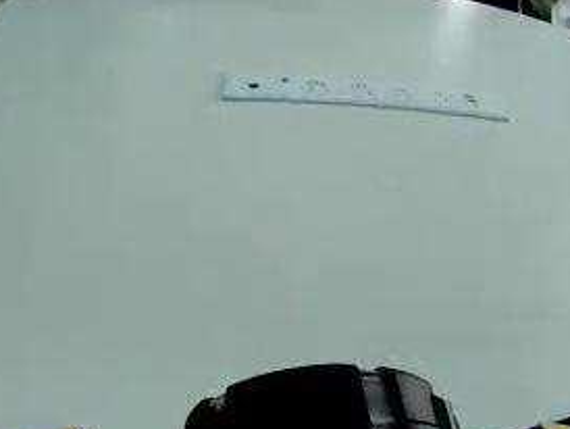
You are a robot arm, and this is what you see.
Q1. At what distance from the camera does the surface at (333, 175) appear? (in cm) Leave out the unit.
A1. 30.6

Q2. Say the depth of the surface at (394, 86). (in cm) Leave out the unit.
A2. 43.2

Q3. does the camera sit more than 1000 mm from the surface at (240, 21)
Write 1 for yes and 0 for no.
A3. 0

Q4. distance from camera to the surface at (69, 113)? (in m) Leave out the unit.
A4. 0.343

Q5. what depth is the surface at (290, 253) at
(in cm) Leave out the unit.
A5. 24.8

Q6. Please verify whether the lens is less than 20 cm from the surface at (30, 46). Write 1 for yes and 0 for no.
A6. 0

